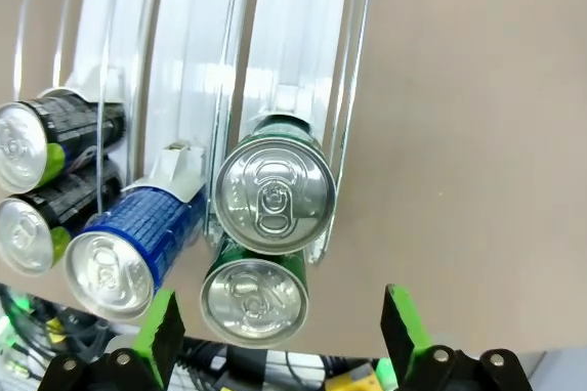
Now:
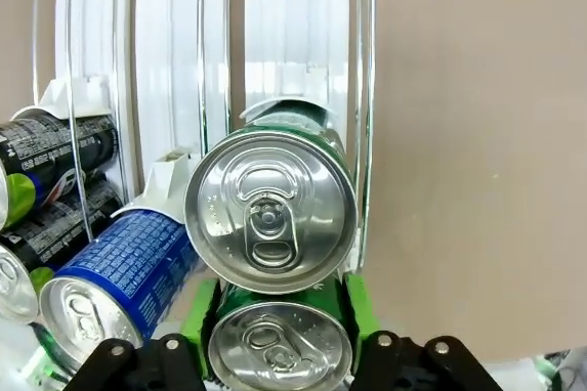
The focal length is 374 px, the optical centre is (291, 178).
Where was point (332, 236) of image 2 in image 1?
[316, 215]
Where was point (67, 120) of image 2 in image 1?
[95, 103]
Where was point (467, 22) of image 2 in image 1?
[435, 65]
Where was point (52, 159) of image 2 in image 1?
[79, 135]
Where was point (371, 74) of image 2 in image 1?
[349, 99]
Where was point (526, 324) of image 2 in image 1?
[462, 328]
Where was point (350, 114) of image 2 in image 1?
[328, 129]
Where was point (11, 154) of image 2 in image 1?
[51, 126]
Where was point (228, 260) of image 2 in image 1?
[240, 227]
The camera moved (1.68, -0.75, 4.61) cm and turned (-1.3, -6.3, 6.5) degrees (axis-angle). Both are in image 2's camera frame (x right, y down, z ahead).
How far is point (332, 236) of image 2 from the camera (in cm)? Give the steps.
In image 1: (316, 215)
Lens distortion: small
Corrected for the turn = (316, 215) rotated by (1.3, 6.3, -6.5) degrees = (361, 201)
Parallax in y = 201 − 236 = -35 px
Pixels from centre = 201 − 178 = 23 px
Depth = (focal length × move down − pixels from centre × move ahead) ÷ parallax = (374 × (-0.75) − 23 × 4.61) ÷ (-35) = (-280.5 − 106.03) ÷ (-35) = -386.53 ÷ (-35) = 11.0 cm
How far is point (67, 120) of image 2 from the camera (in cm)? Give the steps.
In image 1: (95, 103)
Lens distortion: too large to triangulate
Estimated depth ≈ 18.9 cm
